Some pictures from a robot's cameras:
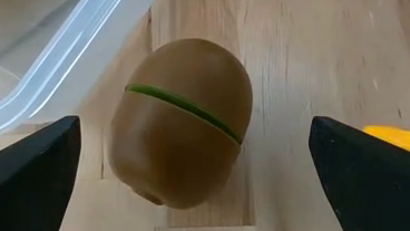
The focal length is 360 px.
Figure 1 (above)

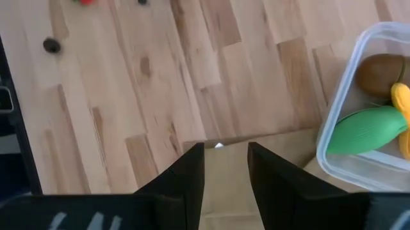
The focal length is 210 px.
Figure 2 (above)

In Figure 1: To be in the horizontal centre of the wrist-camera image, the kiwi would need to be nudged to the right.
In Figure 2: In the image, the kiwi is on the right.
